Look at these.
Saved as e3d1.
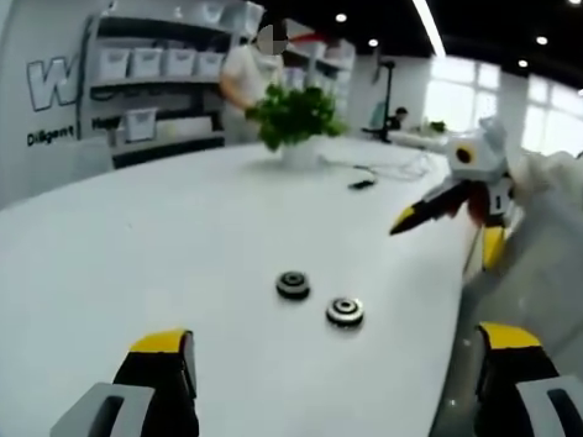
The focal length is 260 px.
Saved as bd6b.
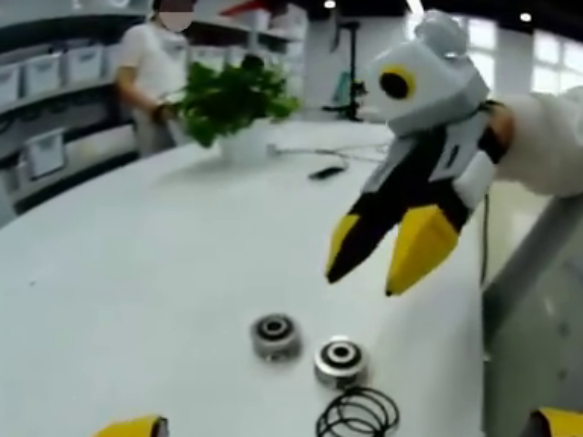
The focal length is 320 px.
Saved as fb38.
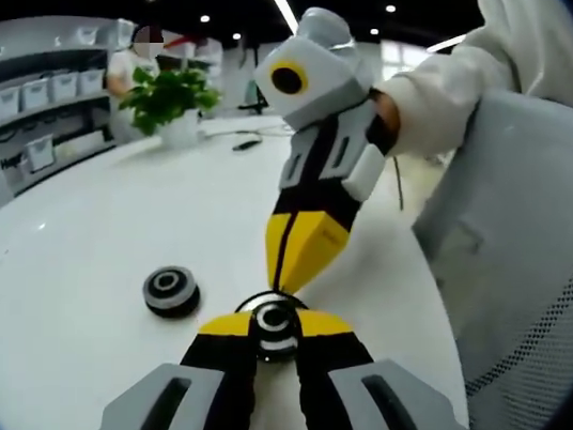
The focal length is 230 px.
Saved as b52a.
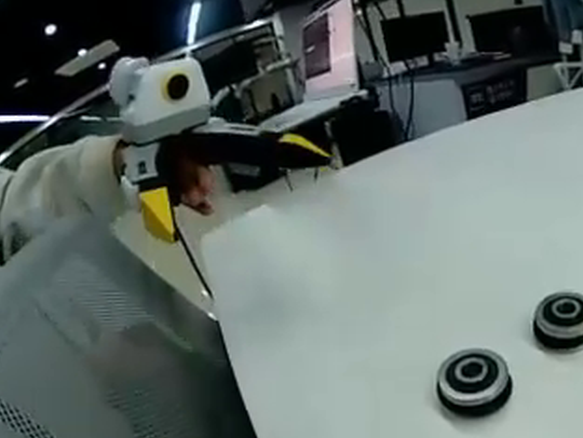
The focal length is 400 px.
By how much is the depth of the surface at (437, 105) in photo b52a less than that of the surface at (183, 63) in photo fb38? 0.38 m
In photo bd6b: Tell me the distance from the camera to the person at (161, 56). 1.43 m
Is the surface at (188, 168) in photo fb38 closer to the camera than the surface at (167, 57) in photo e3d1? Yes
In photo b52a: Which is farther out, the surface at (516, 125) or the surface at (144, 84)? The surface at (516, 125)
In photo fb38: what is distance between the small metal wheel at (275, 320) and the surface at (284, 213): 0.07 m
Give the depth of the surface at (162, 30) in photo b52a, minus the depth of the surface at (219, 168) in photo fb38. 4.37 m
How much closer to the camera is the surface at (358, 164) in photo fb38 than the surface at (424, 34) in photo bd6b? 0.06 m
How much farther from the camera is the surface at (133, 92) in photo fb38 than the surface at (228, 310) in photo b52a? 0.12 m
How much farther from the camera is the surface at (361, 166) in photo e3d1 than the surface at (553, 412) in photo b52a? 0.89 m
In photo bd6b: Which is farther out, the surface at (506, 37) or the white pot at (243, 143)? The surface at (506, 37)
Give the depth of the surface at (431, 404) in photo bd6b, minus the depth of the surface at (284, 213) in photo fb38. 0.04 m
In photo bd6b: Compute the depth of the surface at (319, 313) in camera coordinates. 0.29 m
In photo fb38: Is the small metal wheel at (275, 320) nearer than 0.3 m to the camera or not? Yes
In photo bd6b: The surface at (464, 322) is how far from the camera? 0.26 m
